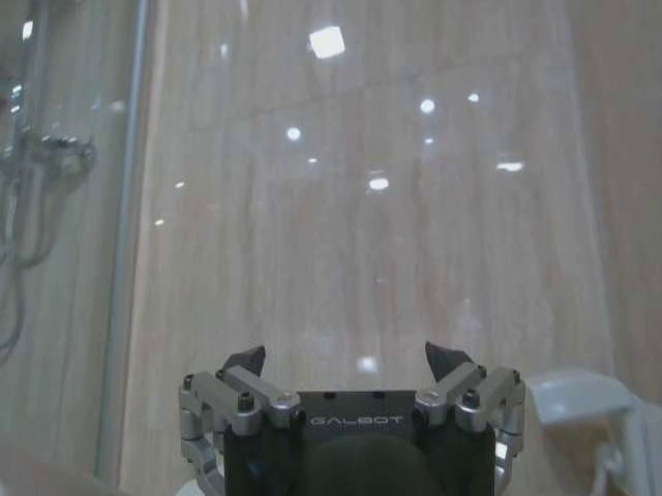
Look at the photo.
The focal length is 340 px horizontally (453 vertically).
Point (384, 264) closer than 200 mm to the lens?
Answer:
no
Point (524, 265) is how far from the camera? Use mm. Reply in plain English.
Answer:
The depth of point (524, 265) is 530 mm.
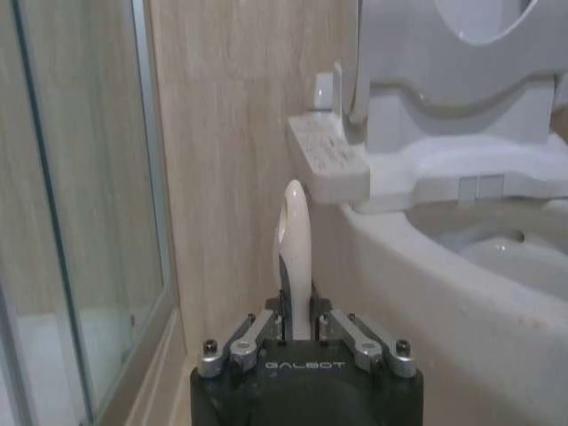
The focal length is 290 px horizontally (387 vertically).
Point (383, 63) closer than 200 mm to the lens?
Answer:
no
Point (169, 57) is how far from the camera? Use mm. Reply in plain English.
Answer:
The depth of point (169, 57) is 575 mm.
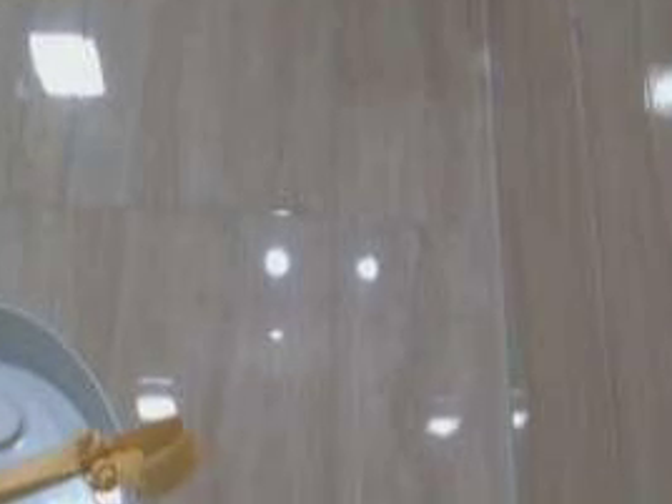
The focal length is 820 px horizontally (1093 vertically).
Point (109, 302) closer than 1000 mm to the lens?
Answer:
yes
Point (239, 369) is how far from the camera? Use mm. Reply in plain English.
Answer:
The depth of point (239, 369) is 769 mm.
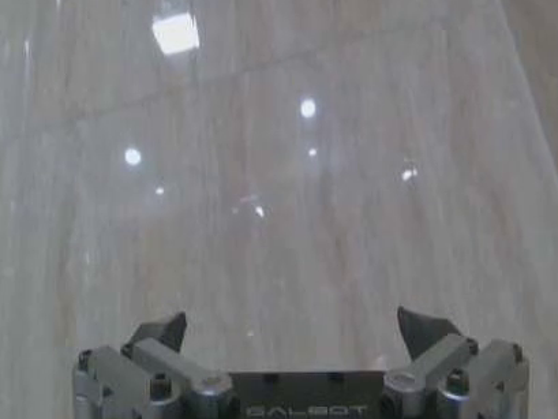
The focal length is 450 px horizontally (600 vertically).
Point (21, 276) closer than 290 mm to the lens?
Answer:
no
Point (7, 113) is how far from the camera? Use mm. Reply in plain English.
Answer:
The depth of point (7, 113) is 686 mm.
